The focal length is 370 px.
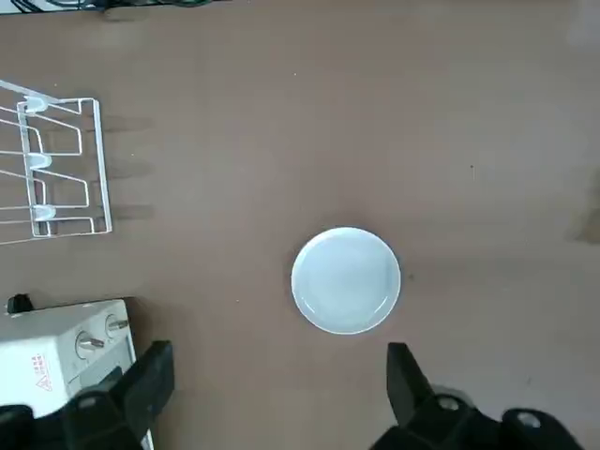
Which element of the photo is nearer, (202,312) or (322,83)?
(322,83)

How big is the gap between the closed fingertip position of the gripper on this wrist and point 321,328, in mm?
506

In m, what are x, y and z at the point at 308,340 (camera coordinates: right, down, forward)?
(0.013, 0.197, 0.649)

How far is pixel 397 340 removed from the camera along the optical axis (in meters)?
0.645

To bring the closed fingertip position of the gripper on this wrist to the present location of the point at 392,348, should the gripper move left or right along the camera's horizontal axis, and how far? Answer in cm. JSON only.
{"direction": "right", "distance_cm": 4.3}

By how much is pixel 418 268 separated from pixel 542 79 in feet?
1.234

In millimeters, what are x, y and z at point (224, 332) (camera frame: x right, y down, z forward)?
(-138, 183, 651)

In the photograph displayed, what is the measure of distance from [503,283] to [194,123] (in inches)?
23.76

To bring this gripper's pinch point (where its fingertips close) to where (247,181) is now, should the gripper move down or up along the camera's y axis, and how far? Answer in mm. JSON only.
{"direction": "up", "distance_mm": 135}

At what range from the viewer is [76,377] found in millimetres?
473

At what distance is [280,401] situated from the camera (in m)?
0.660

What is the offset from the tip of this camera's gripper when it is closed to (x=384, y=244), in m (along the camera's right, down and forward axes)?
(0.148, -0.027, 0.457)

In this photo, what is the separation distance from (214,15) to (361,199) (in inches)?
15.52

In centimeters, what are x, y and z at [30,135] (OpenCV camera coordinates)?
(-46.9, -16.4, 62.4)

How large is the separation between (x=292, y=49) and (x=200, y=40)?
0.155 metres

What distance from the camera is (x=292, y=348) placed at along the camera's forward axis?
25.61 inches

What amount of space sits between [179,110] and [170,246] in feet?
0.770

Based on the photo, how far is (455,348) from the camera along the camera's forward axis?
64.4 centimetres

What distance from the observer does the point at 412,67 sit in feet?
1.978

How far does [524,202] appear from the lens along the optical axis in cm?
61.9

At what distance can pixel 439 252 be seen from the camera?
630 millimetres

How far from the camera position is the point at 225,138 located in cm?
62.0

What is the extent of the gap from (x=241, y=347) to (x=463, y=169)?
49.7 cm
